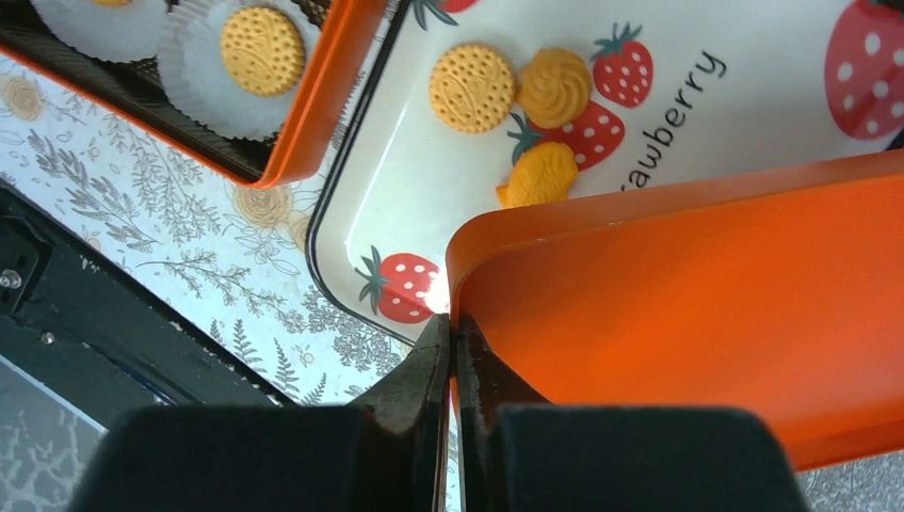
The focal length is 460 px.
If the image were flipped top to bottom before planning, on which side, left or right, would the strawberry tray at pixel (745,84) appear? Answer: Right.
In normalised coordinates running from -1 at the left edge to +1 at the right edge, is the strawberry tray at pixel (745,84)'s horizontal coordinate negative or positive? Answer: Positive.
